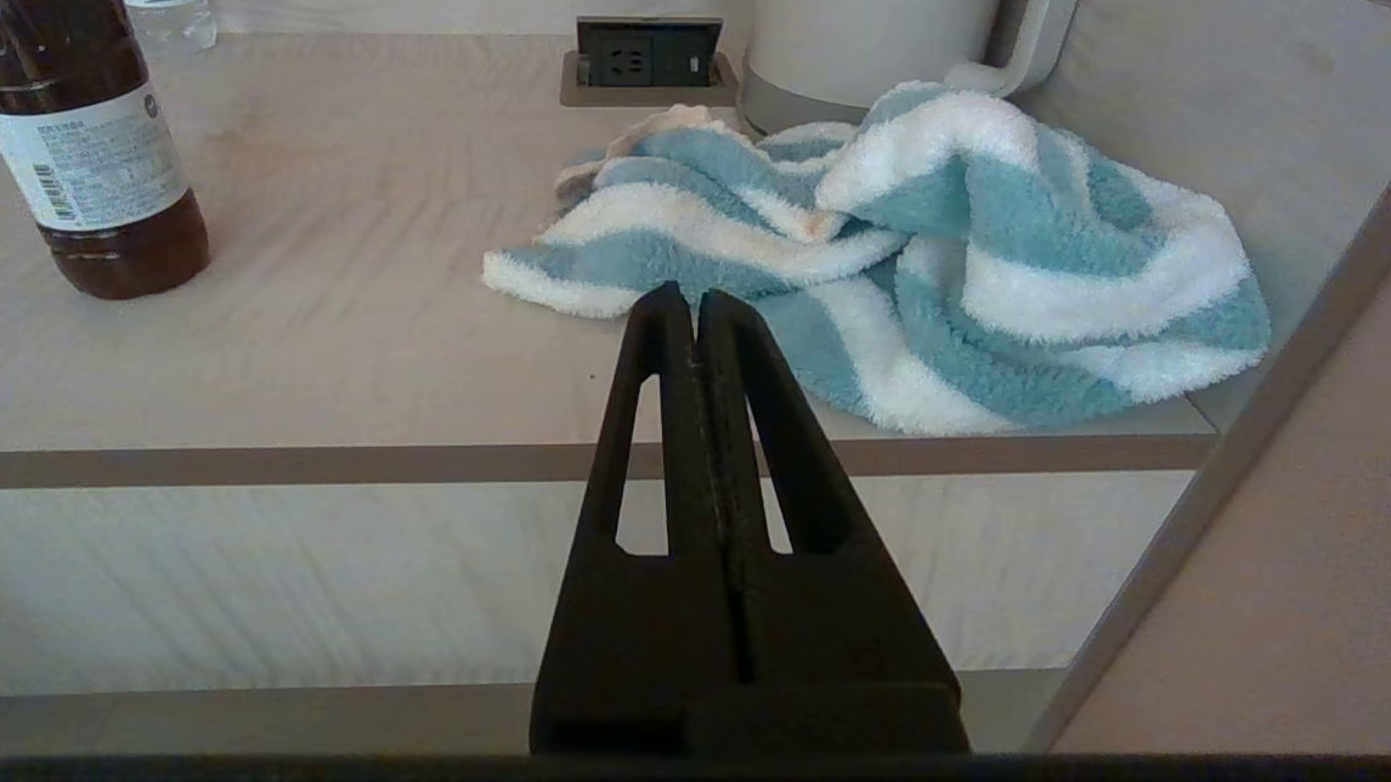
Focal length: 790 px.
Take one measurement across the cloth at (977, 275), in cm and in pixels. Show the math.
Physical span ≈ 28.3 cm
Edges: (608, 145), (1242, 369)
Span in the image = √((1242 - 608)² + (369 - 145)²) = 672 px
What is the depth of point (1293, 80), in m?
0.28
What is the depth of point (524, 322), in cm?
35.2
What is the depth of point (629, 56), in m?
0.58
